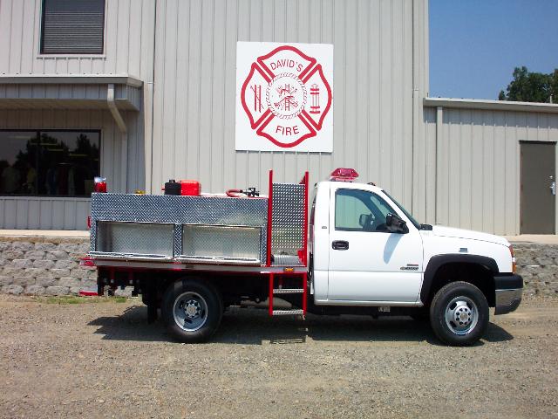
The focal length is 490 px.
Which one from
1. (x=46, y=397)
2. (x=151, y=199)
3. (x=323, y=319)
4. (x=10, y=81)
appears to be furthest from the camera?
(x=10, y=81)

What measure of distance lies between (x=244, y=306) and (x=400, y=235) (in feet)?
7.77

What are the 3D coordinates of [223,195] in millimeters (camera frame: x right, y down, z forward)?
(-765, -187, 6801)

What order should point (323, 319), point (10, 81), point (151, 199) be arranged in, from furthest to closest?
1. point (10, 81)
2. point (323, 319)
3. point (151, 199)

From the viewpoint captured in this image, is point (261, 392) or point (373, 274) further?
point (373, 274)

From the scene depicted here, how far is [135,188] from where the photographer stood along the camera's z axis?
11102mm

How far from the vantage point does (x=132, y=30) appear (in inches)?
437

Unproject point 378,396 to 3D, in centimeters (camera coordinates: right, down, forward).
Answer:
(95, 179, 470)

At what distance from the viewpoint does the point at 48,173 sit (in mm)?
11117

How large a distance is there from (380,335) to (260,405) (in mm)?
3072

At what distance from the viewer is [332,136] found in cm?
1110

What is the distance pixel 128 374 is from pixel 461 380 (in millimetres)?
3526

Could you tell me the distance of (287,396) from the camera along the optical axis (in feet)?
15.4

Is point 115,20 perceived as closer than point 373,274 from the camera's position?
No

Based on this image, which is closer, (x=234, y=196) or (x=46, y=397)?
(x=46, y=397)

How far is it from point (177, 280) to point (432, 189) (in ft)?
22.9

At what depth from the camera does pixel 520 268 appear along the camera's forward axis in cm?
997

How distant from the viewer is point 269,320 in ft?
26.0

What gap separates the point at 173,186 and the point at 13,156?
21.7ft

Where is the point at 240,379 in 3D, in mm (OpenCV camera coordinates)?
(-406, 1775, 5152)

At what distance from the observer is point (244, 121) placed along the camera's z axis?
11.0 m

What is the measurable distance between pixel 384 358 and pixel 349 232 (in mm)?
1629

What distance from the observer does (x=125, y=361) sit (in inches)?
223
